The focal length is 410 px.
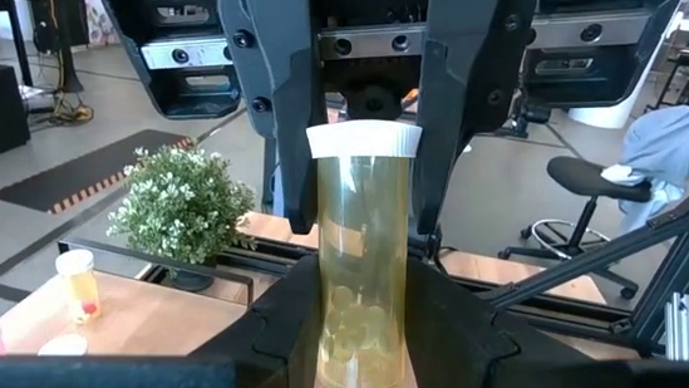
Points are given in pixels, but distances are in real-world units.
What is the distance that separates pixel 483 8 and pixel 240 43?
0.069m

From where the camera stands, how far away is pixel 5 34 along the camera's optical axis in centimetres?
371.7

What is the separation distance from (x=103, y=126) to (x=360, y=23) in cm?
392.9

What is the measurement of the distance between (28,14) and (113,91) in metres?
0.966

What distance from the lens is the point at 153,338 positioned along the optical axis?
13.15 inches

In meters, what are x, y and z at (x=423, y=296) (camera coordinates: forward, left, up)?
(0.086, -0.017, -0.022)

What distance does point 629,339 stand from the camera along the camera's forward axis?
59.8 centimetres

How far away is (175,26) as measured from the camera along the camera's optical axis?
0.145 metres

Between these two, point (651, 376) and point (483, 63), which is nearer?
point (651, 376)

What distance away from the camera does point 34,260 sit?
71.64 inches

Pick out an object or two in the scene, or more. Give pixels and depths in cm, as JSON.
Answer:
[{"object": "office chair", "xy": [604, 190], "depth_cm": 198.5}]

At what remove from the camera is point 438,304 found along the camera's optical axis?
79 mm

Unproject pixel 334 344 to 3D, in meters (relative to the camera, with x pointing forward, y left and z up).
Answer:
(0.099, 0.003, -0.037)

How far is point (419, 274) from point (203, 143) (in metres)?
3.417

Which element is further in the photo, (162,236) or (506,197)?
(506,197)

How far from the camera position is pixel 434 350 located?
7.9 cm

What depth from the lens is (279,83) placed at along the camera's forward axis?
0.117 m

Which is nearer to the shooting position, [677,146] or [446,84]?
[446,84]
